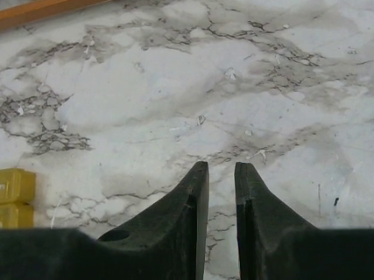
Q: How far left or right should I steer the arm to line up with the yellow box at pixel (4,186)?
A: left 18.5 cm
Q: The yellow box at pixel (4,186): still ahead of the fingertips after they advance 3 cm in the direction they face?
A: yep
